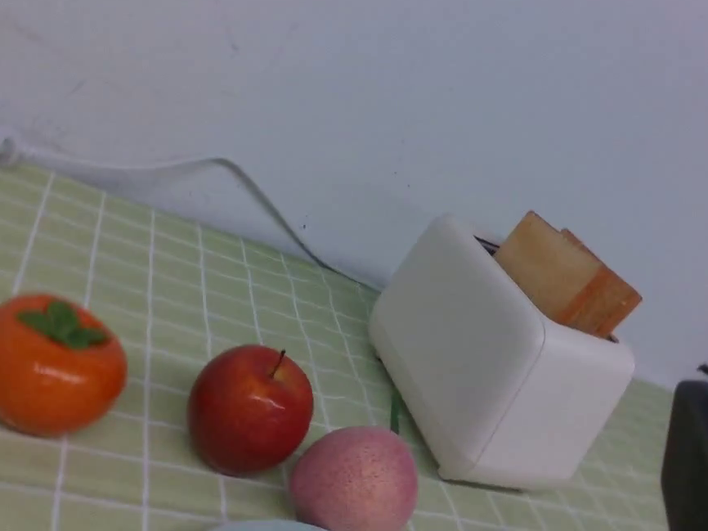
Tell me the width of the bread machine located at [480, 367] in the real world. Roughly is fine.
Approximately 149 mm
How much does the bread machine located at [480, 367] measure along its longest side? Roughly is fine.
Approximately 241 mm
